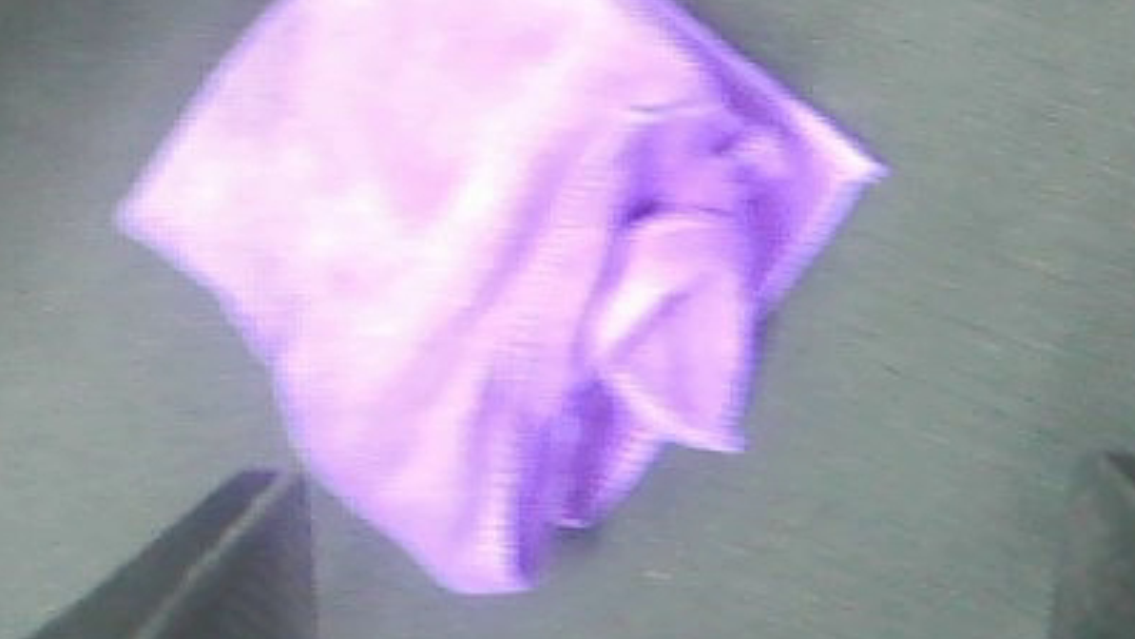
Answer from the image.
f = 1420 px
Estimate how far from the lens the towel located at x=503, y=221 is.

Approximately 36.3 centimeters.

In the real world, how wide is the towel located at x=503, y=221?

Approximately 17.3 centimeters.

